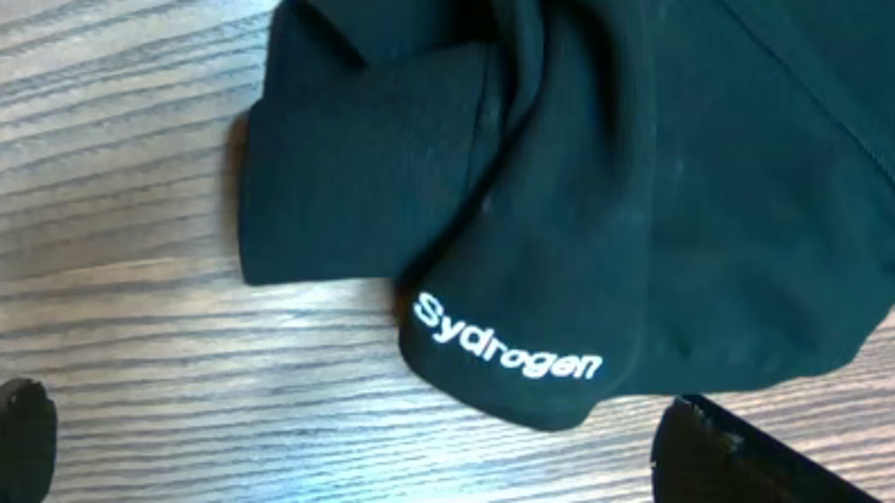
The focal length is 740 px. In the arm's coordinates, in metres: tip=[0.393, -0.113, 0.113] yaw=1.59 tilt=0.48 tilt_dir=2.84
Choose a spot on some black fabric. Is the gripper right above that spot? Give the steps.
Black fabric: pixel (645, 122)
Spot straight below the gripper: (297, 288)
Offset right in the image ≈ 0.071 m
Offset up in the image ≈ 0.043 m
Image right, in the arm's axes = (cos(yaw), sin(yaw)) = (cos(1.59), sin(1.59)) = (-0.019, 1.000)
Image up, in the arm's axes = (-sin(yaw), cos(yaw)) = (-1.000, -0.019)
Move = offset right × image right + offset up × image up = 0.071 × (-0.019, 1.000) + 0.043 × (-1.000, -0.019) = (-0.044, 0.070) m
Goal = tip + move = (0.393, -0.113) + (-0.044, 0.070) = (0.349, -0.043) m
Length of the move = √((-0.044)² + 0.070²) = 0.083 m
Lined up (within 0.02 m)? 0.083 ≥ 0.02, so no
